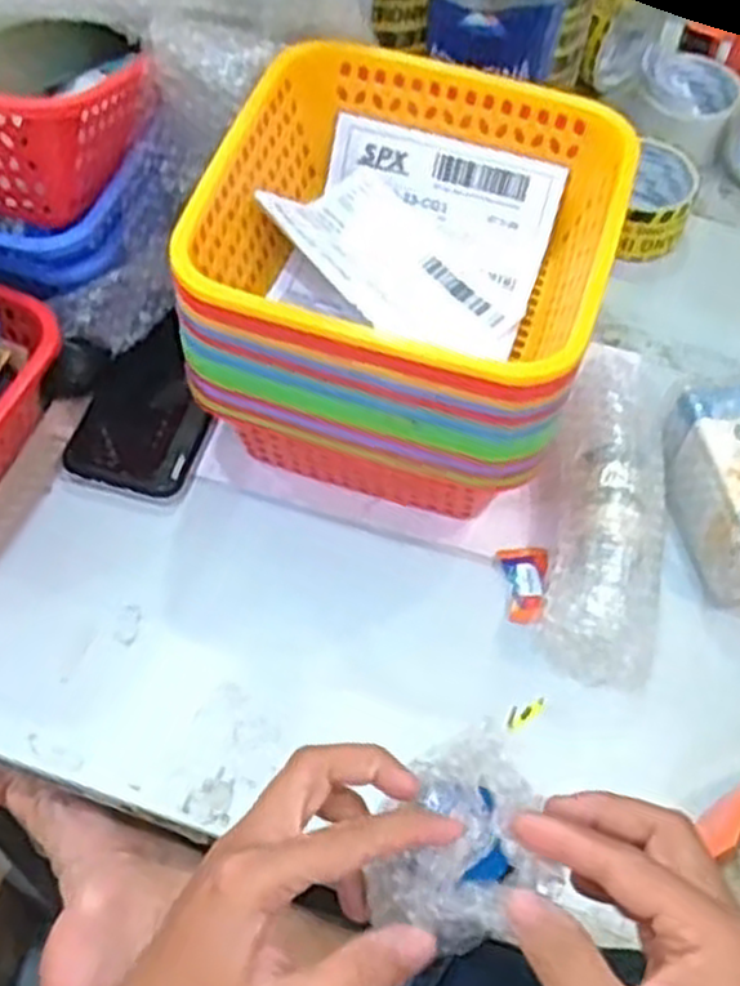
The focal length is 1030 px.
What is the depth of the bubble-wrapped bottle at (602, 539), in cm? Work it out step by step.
Endpoints: (602, 344), (602, 687)
True size ≈ 21.5 cm
Size in the image = 687 − 344 = 343 px
Depth = focal length × true size / size in the image = 1030 × 21.5 / 343 = 64.6 cm
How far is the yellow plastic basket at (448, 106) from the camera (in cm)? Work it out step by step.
Endpoints: (204, 169), (613, 268)
True size ≈ 24.8 cm
Size in the image = √((613 − 204)² + (268 − 169)²) = 421 px
Depth = focal length × true size / size in the image = 1030 × 24.8 / 421 = 60.7 cm
